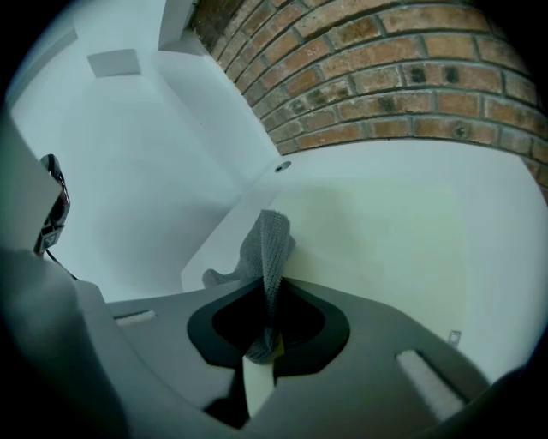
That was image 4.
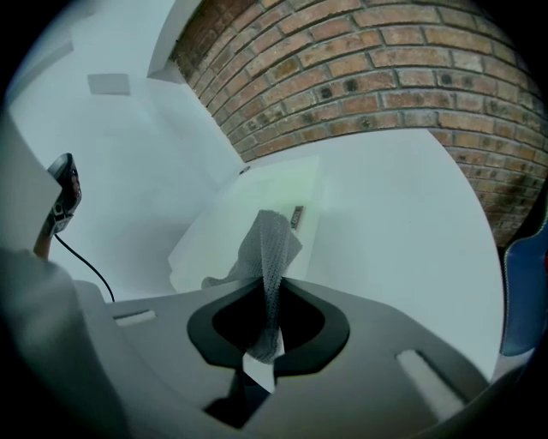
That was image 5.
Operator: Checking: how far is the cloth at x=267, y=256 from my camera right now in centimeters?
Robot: 9.7 cm
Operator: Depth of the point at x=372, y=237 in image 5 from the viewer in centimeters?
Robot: 16.5 cm
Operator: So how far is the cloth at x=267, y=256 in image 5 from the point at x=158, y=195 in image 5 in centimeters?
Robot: 57.1 cm
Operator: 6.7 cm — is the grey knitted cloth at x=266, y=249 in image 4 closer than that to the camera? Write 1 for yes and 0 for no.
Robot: 0
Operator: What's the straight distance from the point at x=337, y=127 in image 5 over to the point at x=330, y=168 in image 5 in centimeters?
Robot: 19.2 cm
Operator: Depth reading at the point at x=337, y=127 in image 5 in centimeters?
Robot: 35.2 cm
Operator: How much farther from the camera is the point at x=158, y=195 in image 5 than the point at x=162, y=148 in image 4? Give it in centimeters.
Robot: 12.0 cm
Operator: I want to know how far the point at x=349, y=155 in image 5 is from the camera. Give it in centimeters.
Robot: 29.4 cm
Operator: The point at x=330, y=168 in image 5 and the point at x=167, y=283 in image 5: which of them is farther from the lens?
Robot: The point at x=167, y=283 in image 5
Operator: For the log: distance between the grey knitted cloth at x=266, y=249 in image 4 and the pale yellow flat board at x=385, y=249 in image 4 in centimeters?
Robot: 14.9 cm
